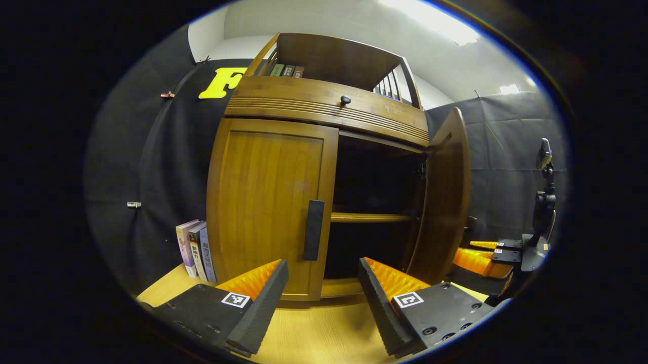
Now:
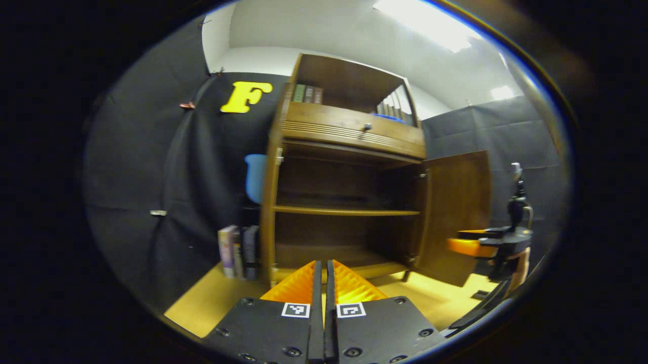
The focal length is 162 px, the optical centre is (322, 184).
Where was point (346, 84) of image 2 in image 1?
[334, 63]
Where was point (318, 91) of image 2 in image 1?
[298, 70]
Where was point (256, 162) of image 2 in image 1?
hidden
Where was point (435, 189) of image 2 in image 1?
[439, 189]
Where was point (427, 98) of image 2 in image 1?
[432, 91]
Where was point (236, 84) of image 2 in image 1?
[218, 70]
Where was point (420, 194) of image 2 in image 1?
[419, 194]
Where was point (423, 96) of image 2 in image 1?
[429, 89]
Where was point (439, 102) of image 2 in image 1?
[446, 96]
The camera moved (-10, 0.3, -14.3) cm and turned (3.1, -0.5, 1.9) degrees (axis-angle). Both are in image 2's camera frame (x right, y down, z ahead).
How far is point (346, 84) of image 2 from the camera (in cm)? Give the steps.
Match in image 1: (334, 63)
Lens distortion: too large to triangulate
Estimated depth ≈ 79.3 cm
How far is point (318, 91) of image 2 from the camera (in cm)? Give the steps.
Match in image 1: (298, 70)
Lens distortion: too large to triangulate
Estimated depth ≈ 75.5 cm
